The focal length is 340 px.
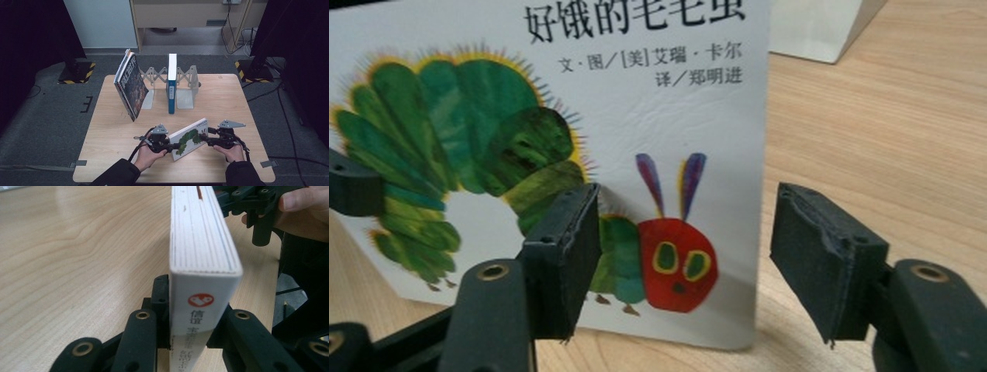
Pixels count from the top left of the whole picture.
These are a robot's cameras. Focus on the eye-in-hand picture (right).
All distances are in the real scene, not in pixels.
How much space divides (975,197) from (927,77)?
0.082m

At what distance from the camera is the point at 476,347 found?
4.5 cm

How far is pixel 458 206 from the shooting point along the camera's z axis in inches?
4.58

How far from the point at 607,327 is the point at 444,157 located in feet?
0.290

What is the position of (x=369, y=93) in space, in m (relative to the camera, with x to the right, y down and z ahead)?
(-0.095, -0.031, 0.111)

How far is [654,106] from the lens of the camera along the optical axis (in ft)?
0.255

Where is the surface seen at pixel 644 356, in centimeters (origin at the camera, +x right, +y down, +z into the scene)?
(-0.5, 7.1, 13.8)

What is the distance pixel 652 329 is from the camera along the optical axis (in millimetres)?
131

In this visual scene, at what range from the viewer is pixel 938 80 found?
0.600 ft

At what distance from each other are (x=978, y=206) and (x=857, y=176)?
1.77 inches

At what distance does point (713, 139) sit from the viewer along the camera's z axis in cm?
7.8

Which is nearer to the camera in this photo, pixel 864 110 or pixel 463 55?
pixel 463 55

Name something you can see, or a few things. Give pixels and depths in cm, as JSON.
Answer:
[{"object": "caterpillar cover", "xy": [564, 117], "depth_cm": 8.4}]

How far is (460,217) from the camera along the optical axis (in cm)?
11.6

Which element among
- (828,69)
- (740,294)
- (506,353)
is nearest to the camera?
(506,353)

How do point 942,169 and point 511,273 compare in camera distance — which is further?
point 942,169

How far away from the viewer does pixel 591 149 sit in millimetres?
94

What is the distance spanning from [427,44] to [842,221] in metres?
0.107
